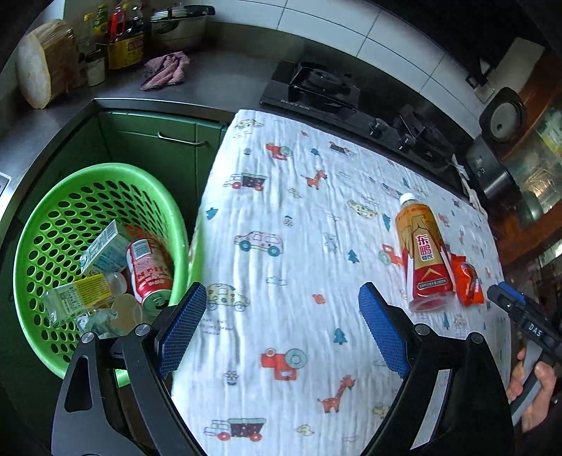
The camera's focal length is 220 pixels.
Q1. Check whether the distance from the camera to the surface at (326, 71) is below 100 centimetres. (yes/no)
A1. yes

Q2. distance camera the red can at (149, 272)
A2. That's 23.9 centimetres.

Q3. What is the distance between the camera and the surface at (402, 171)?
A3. 41.7 centimetres from the camera.

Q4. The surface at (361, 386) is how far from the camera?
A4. I'd estimate 17.9 centimetres.

